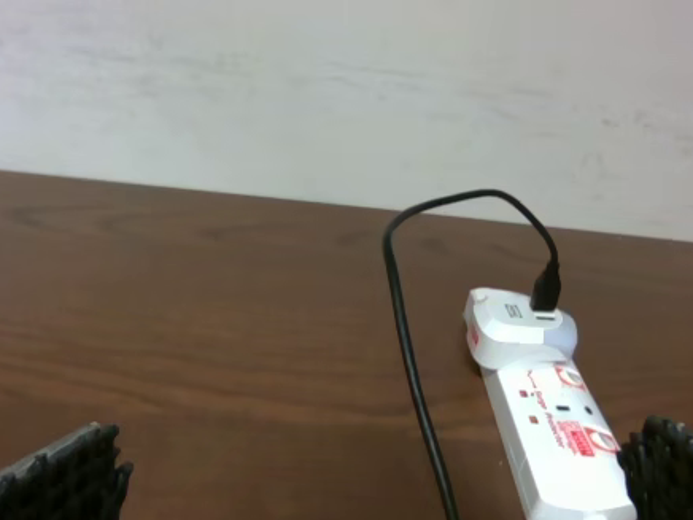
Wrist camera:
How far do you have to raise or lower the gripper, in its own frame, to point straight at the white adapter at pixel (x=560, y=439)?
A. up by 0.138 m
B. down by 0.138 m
B. down by 0.138 m
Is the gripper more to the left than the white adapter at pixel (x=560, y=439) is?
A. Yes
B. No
A. Yes
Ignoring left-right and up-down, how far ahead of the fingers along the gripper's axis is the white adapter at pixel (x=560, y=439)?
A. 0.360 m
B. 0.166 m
B. 0.166 m
